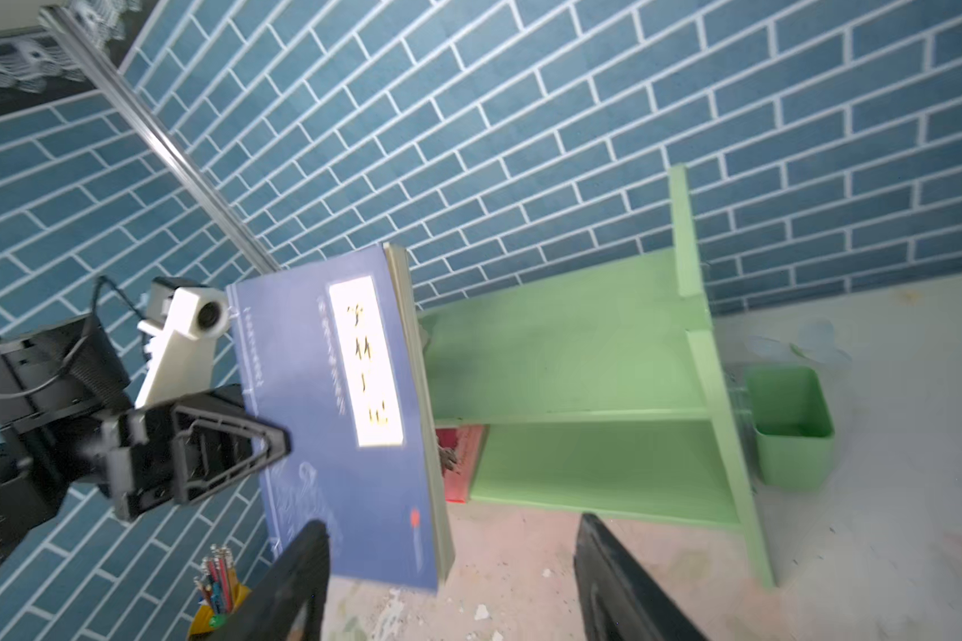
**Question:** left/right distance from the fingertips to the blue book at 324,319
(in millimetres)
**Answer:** left by 66 millimetres

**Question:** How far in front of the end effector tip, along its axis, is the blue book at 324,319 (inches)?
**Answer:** 5.2 inches

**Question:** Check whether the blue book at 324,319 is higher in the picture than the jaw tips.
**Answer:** yes

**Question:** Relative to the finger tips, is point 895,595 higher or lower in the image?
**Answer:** lower

